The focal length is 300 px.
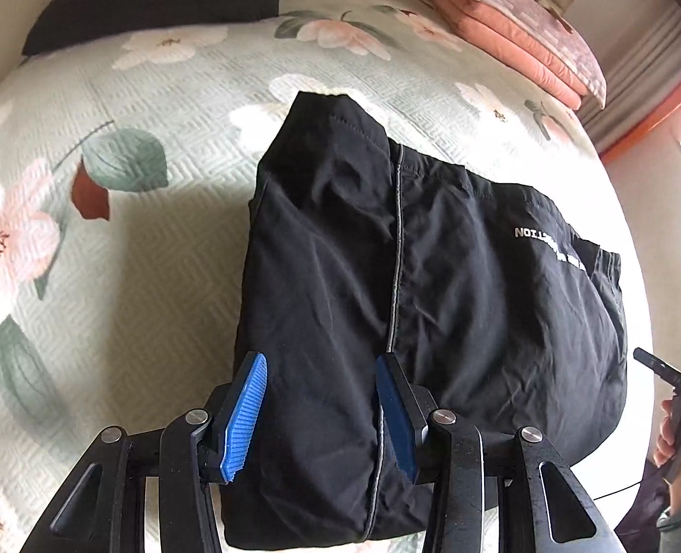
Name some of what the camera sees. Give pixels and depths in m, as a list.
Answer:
- pale green floral quilt [174, 95]: 0.245 m

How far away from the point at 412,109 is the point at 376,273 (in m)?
0.310

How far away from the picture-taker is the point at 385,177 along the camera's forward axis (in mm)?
193

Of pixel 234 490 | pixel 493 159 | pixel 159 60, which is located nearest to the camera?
pixel 234 490

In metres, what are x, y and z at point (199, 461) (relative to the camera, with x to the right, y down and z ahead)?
(-0.035, 0.047, 0.058)

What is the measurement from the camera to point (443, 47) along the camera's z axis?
0.515 metres

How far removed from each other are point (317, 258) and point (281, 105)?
8.71 inches

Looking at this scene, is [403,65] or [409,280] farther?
[403,65]

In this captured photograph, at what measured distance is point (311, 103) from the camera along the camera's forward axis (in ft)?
0.580

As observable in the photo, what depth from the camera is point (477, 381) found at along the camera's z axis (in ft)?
0.514

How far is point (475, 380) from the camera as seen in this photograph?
15.7cm

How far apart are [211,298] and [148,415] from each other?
102 mm

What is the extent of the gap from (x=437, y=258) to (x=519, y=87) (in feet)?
2.601

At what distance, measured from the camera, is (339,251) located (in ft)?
0.558

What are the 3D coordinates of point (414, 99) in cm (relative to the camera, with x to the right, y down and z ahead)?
(11.2, -25.9, 37.3)

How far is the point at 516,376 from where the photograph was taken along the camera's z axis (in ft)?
0.523

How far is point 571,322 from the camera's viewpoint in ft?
0.631

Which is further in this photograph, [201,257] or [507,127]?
[507,127]
